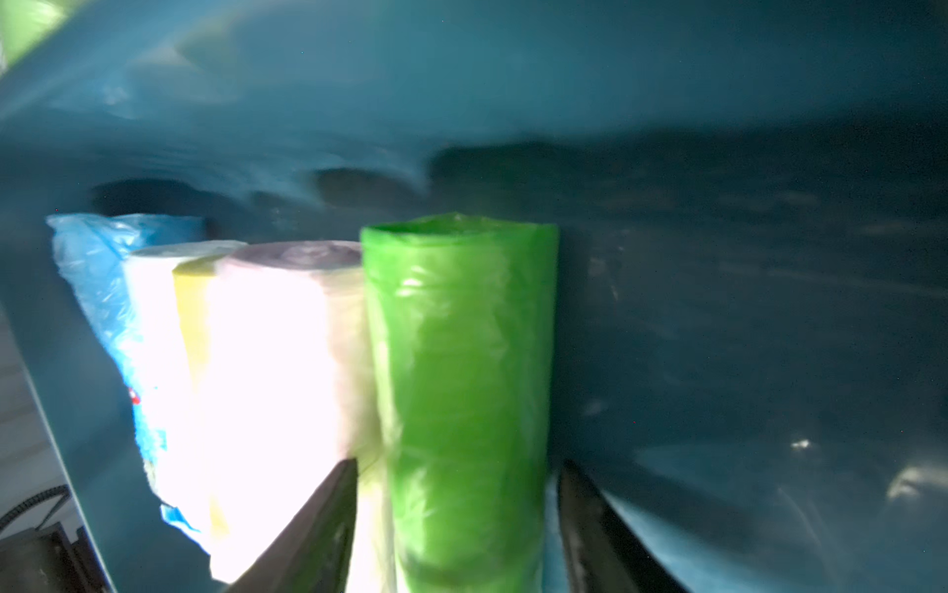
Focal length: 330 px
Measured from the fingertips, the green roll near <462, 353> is 0.048 m away.
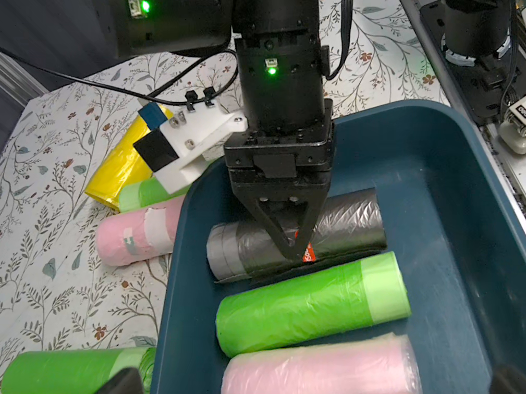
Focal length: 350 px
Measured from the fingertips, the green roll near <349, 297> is 0.157 m away.
